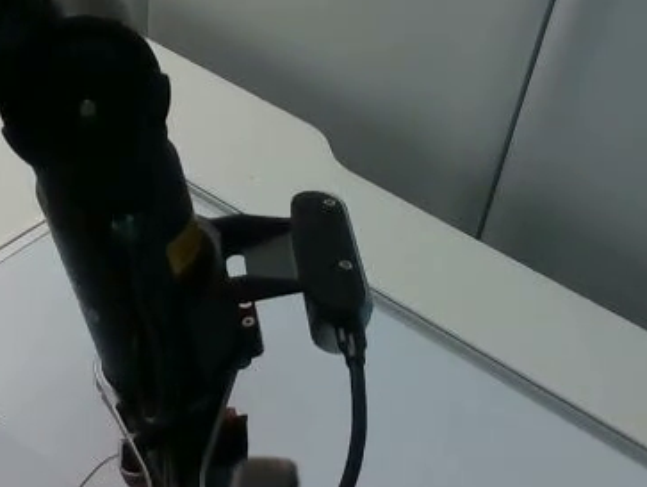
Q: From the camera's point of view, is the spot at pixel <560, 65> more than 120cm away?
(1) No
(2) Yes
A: 1
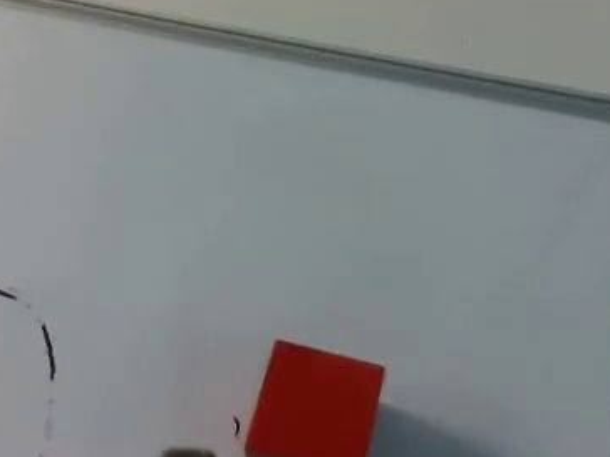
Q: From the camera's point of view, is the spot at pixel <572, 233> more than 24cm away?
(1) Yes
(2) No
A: 1
